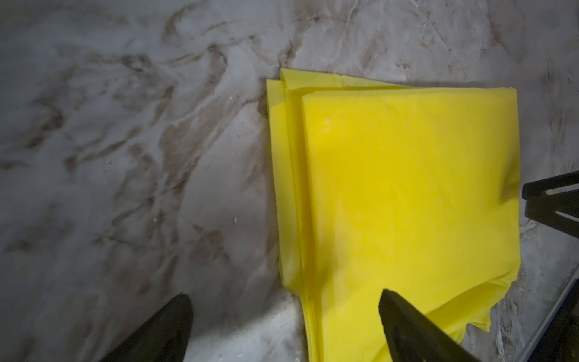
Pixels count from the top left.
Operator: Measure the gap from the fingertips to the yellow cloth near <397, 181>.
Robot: 3.9in
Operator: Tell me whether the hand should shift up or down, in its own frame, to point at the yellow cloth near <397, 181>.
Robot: up
